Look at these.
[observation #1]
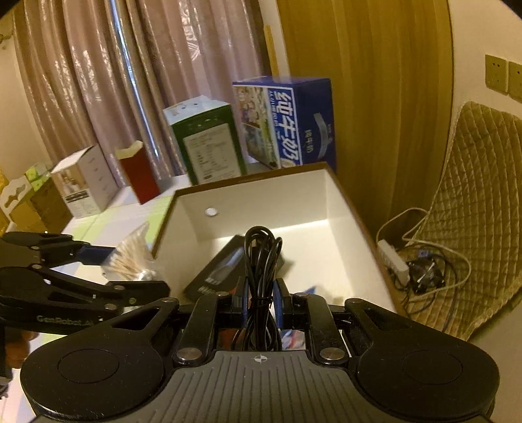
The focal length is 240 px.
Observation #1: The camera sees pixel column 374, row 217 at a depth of 0.753 m.
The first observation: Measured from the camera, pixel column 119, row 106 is 1.203 m away.
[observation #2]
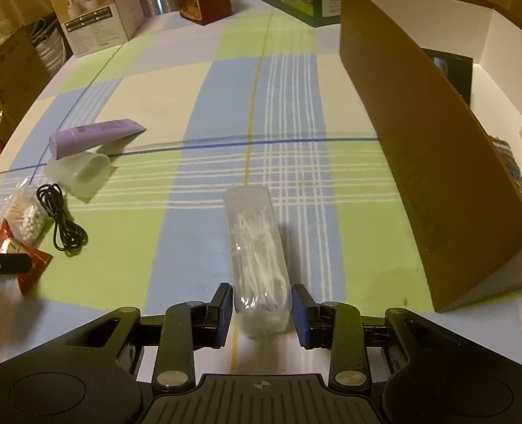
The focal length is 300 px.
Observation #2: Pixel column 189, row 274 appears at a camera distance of 0.219 m.
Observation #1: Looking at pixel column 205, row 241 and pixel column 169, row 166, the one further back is pixel column 169, row 166.
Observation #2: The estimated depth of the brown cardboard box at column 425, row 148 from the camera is 0.180 m.
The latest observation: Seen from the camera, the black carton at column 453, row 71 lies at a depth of 0.246 m.
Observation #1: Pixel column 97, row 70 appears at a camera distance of 1.027 m.
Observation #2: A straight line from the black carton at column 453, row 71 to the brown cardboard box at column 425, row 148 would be 0.154 m long.
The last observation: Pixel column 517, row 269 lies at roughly 0.119 m from the camera.
